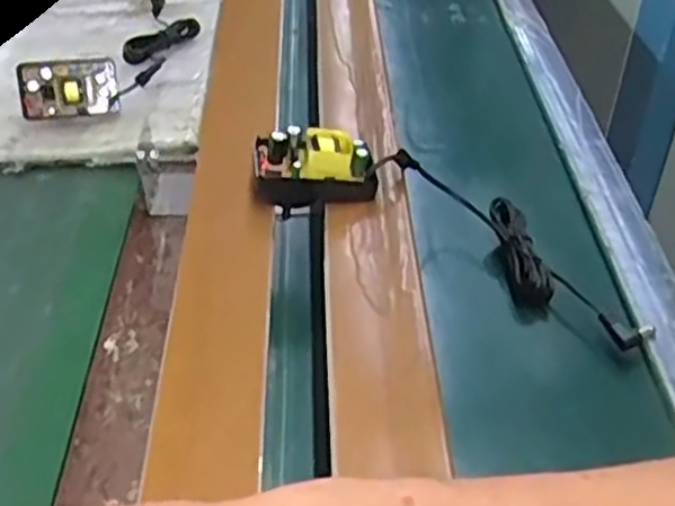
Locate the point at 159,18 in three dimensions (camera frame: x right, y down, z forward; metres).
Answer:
(-0.167, -0.220, 0.751)

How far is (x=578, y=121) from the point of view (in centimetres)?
60.7

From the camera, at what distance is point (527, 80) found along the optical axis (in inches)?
26.56

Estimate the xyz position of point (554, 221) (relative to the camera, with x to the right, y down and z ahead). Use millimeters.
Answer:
(153, -22, 566)

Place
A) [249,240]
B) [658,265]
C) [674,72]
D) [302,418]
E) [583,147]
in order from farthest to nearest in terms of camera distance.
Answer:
[674,72]
[583,147]
[658,265]
[249,240]
[302,418]

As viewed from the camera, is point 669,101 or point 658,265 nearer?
point 658,265

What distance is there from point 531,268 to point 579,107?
0.685 feet

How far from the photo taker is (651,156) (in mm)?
870

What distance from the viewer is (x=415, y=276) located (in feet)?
1.38

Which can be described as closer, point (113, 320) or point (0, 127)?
point (113, 320)

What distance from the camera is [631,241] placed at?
0.49 metres

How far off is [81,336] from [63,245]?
0.288 feet

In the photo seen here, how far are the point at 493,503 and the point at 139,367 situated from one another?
0.25 m

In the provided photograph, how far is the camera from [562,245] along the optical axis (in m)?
0.55

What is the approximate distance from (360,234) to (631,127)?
0.53 meters

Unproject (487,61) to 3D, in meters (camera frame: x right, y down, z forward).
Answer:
(0.137, -0.175, 0.732)

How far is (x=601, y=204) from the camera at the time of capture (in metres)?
0.52

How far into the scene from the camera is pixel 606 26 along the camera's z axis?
2.974 feet

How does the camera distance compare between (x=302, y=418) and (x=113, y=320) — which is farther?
(x=113, y=320)

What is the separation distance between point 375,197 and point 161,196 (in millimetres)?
167

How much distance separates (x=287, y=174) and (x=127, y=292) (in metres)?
0.12

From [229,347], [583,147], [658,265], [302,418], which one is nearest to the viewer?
[302,418]

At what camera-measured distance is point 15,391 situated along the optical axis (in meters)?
0.42
